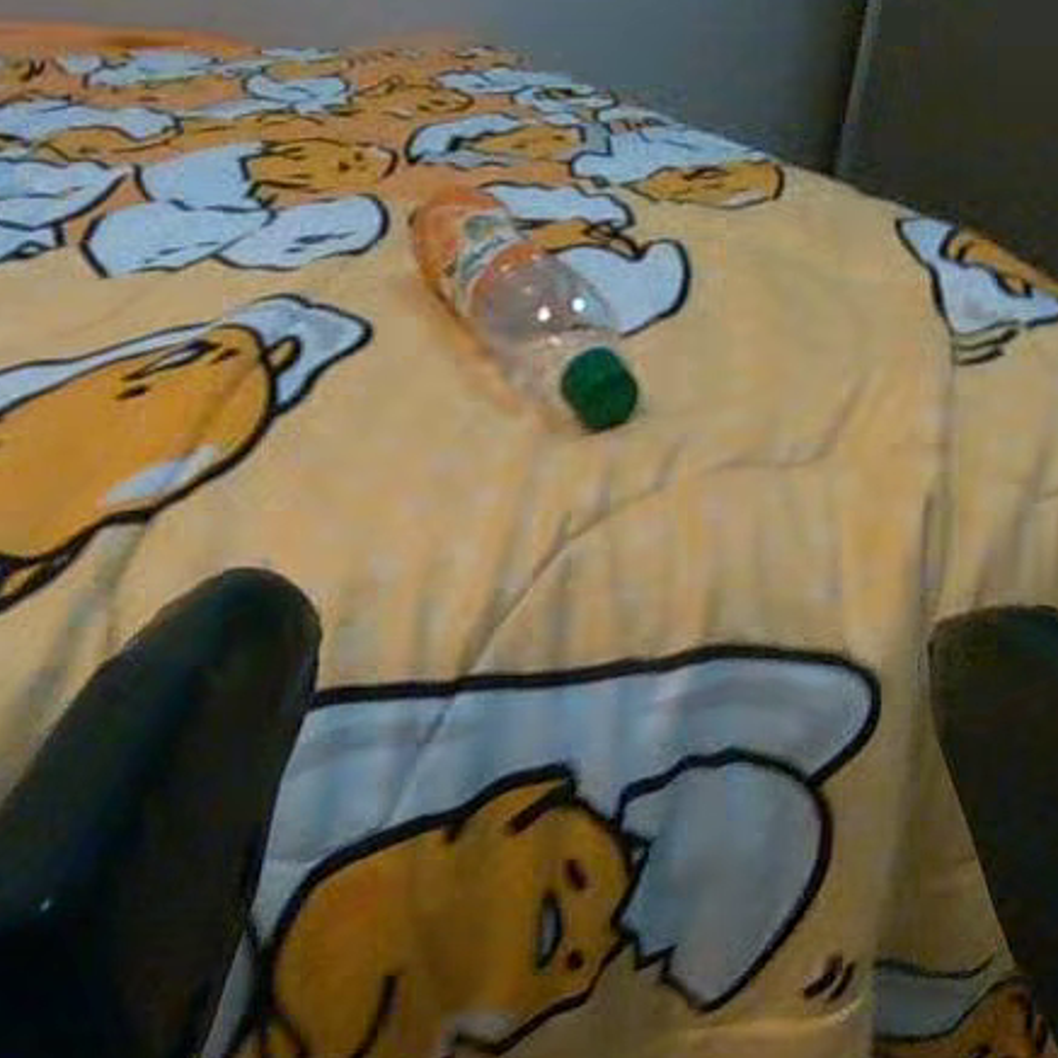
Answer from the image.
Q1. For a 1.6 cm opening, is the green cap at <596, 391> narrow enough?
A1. Nope

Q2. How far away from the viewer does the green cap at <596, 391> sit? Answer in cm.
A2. 38.7 cm

